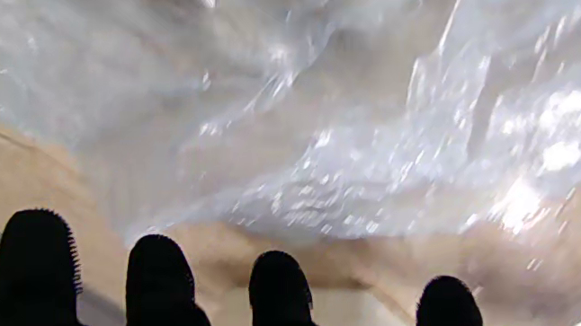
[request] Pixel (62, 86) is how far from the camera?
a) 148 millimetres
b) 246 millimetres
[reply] b
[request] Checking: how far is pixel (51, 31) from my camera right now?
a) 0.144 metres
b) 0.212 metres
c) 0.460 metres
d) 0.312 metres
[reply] b
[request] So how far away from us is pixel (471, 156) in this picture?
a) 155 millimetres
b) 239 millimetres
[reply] b
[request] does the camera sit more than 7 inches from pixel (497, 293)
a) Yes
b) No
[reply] a
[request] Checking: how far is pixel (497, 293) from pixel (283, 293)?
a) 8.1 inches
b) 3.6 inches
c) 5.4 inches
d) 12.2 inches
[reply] d
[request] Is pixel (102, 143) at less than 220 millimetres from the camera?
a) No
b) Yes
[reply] a
